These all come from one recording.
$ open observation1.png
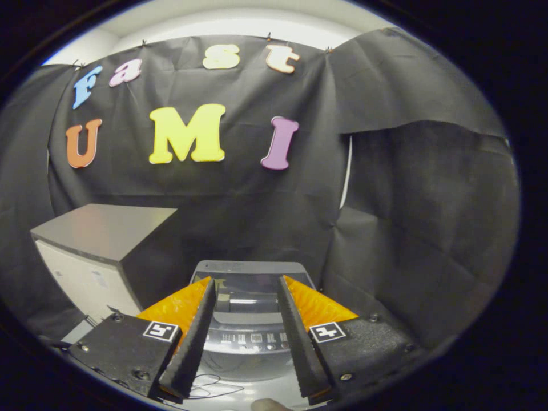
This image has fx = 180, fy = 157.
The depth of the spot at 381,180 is 0.651 m.
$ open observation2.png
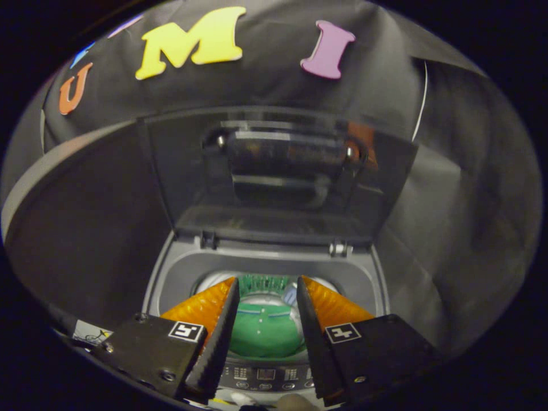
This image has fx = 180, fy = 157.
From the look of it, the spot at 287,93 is 0.441 m from the camera.
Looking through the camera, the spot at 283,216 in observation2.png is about 0.283 m away.
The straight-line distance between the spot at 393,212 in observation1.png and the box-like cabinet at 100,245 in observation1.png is 0.868 m.
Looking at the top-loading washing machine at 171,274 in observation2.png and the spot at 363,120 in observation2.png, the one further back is the spot at 363,120 in observation2.png.
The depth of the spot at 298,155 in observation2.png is 0.209 m.
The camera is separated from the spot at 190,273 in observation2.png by 0.264 m.
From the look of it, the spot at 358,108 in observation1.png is 0.642 m from the camera.
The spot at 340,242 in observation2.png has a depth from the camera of 0.301 m.
